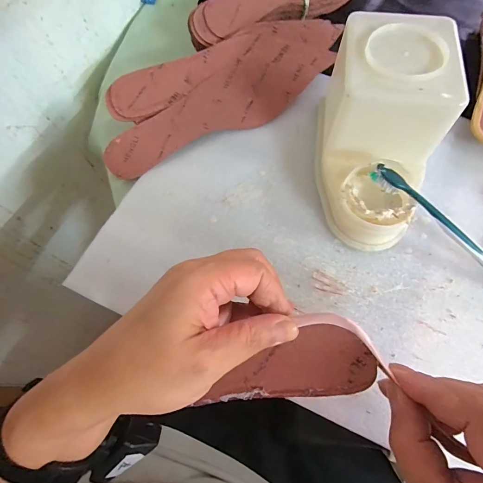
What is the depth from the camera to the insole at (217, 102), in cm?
40.9
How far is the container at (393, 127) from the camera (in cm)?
31.6
